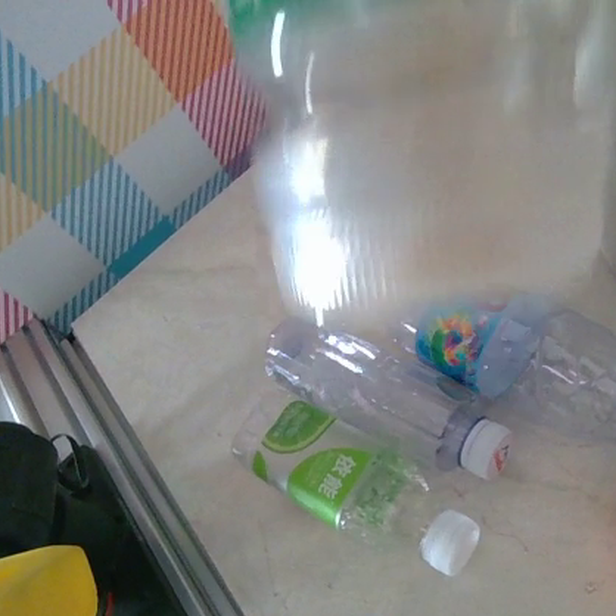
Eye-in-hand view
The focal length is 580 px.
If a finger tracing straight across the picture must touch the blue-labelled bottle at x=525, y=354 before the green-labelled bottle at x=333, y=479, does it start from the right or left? right
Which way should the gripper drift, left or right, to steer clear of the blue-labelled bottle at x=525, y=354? left
